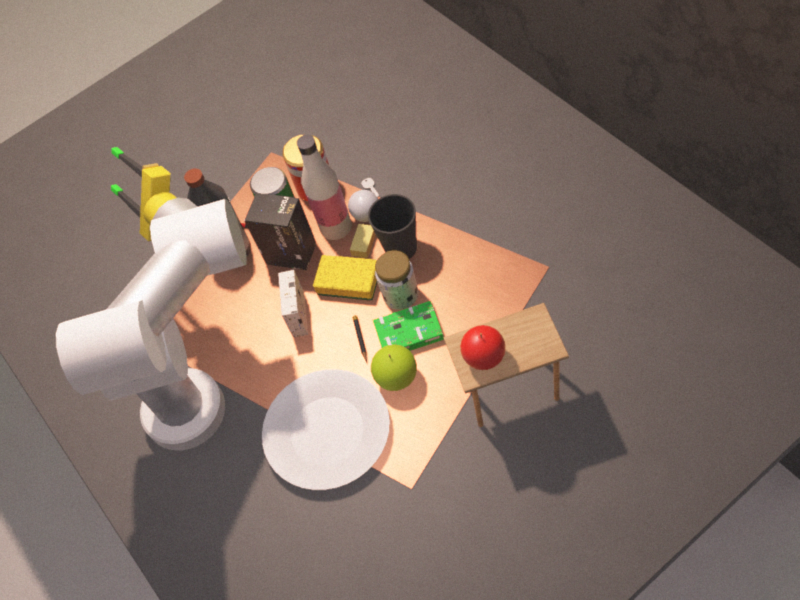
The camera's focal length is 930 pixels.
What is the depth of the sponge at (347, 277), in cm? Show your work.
Actual span ≈ 10.6 cm
Edges: (316, 274), (376, 280)
Span in the image = √((376 − 316)² + (280 − 274)²) = 60 px
Depth = focal length × actual span ÷ span in the image = 930 × 10.6 ÷ 60 = 164.3 cm
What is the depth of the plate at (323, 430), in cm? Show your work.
Actual span ≈ 20.1 cm
Edges: (280, 474), (371, 383)
Span in the image = √((371 − 280)² + (474 − 383)²) = 129 px
Depth = focal length × actual span ÷ span in the image = 930 × 20.1 ÷ 129 = 144.9 cm
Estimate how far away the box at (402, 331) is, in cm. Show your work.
Actual span ≈ 10.0 cm
Edges: (379, 339), (437, 319)
Span in the image = √((437 − 379)² + (339 − 319)²) = 61 px
Depth = focal length × actual span ÷ span in the image = 930 × 10.0 ÷ 61 = 152.5 cm
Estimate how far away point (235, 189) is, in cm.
176.1
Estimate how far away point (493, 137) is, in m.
1.73
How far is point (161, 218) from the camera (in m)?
1.35
